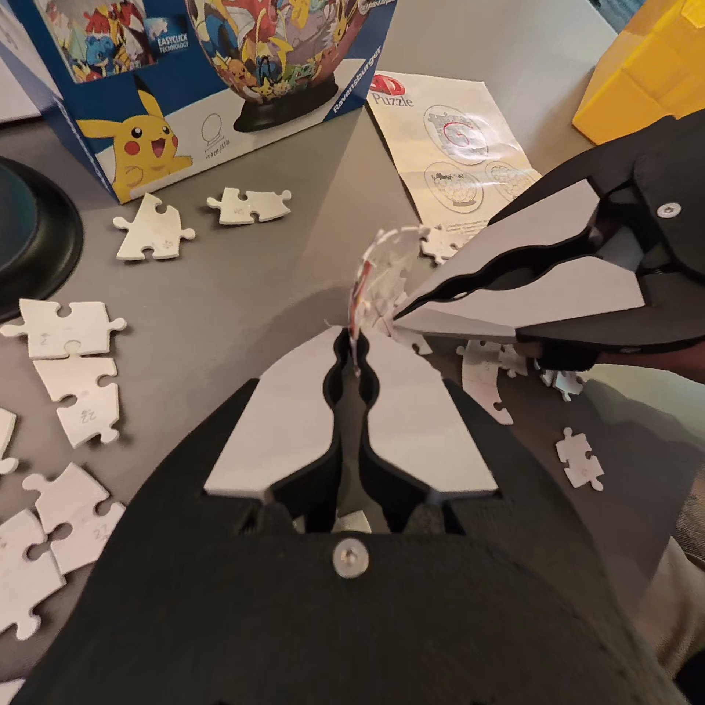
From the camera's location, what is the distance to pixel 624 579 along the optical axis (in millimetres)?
171

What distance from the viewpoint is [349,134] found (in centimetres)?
21.7

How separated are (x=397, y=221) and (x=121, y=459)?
0.203 metres

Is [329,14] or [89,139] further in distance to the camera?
[329,14]

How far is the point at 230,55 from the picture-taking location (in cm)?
13.4

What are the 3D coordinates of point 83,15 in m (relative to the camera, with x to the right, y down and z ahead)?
(-0.085, -0.106, 0.093)

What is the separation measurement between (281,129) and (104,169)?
0.347 ft

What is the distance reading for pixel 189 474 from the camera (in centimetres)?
6.6

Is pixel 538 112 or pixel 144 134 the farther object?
pixel 538 112

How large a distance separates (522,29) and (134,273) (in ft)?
1.706

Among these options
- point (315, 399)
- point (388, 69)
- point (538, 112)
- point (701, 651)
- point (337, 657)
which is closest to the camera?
point (337, 657)

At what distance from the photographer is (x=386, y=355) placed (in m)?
0.105

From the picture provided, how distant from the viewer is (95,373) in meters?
0.125

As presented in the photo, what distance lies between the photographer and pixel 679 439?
0.725 ft

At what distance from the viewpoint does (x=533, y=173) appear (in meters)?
0.270

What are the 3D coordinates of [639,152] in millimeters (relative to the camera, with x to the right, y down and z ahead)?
(114, -79, 117)

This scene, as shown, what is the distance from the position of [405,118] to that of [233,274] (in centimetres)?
19.9

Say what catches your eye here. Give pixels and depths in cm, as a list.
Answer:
- black ball stand [38,236]: 12.6 cm
- yellow block [640,68]: 26.5 cm
- blue puzzle box [213,76]: 13.5 cm
